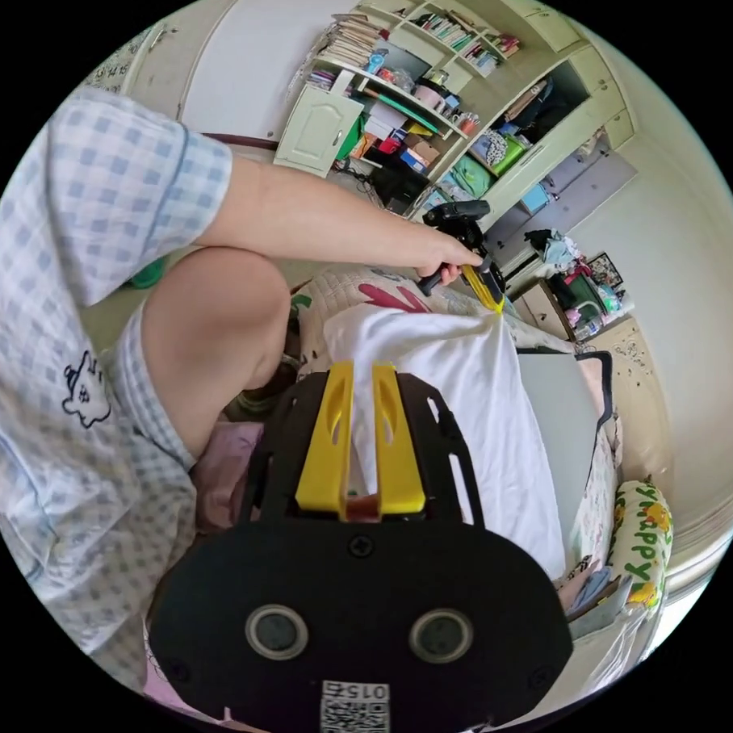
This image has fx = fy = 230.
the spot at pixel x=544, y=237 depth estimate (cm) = 138.2
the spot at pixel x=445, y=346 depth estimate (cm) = 28.3
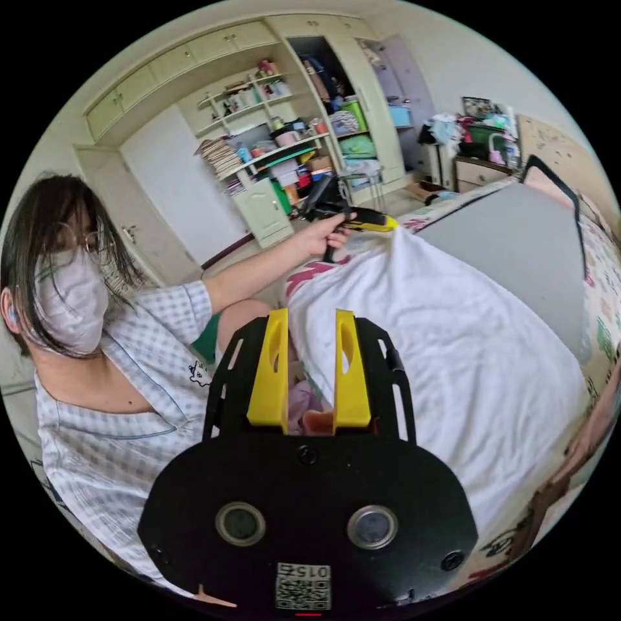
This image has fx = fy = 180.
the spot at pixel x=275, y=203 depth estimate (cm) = 175.1
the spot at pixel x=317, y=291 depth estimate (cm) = 38.5
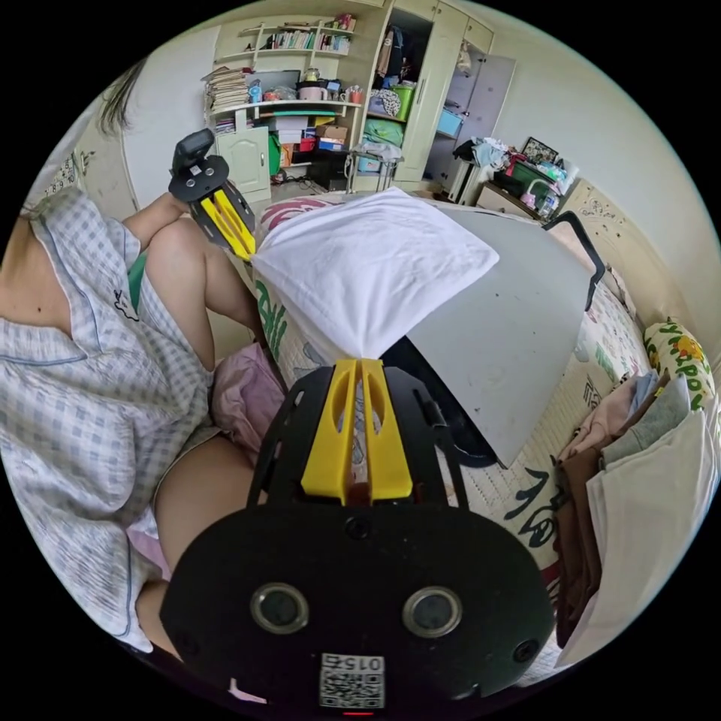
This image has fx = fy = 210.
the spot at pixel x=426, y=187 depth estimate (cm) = 200.3
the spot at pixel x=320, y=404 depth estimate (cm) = 8.9
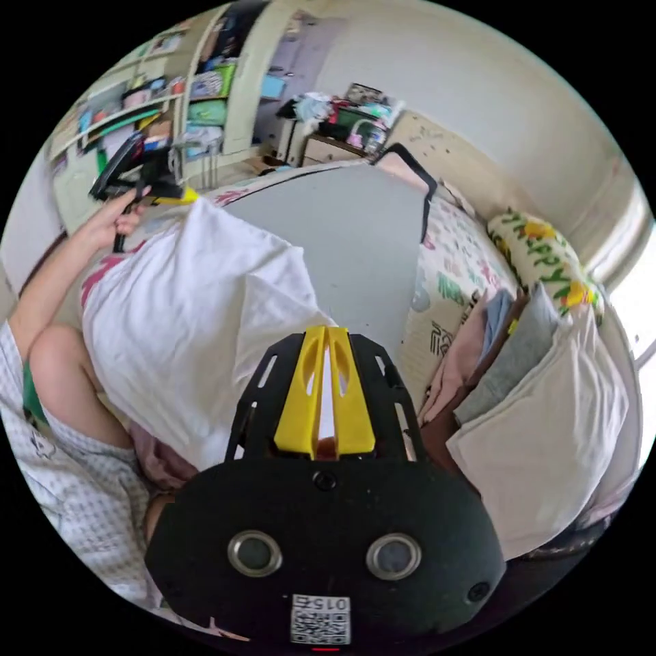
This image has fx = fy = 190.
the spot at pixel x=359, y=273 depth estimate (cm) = 34.7
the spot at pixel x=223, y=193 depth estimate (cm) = 40.0
